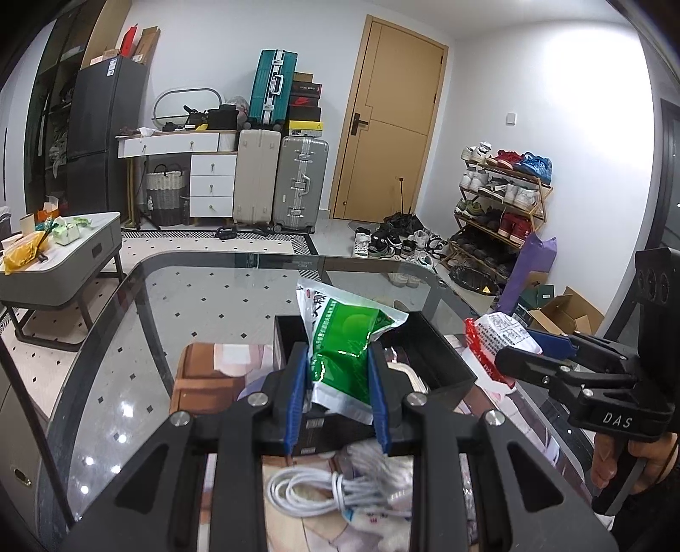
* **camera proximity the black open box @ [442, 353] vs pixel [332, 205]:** the black open box @ [442, 353]
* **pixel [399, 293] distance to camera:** 0.6 meters
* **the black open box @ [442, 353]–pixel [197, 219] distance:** 2.0 meters
